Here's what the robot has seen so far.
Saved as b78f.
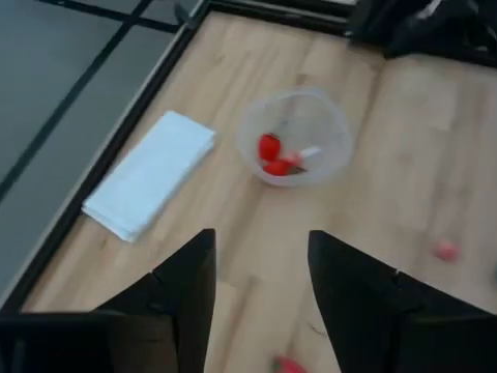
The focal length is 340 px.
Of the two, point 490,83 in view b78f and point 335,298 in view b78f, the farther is point 490,83 in view b78f.
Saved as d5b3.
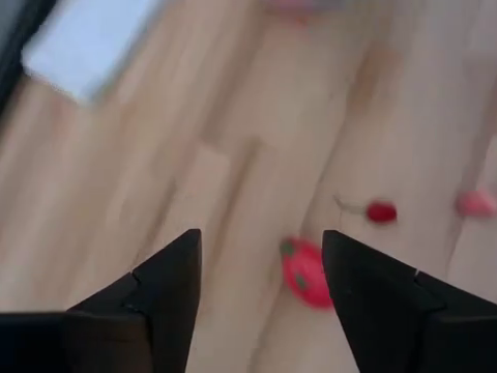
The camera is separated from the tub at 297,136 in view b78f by 59.0 cm.
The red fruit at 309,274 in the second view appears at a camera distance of 29.0 cm.
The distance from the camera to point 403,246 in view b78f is 50.0 cm.
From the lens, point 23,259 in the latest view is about 36.0 cm away.
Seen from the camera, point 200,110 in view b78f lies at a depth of 62.7 cm.
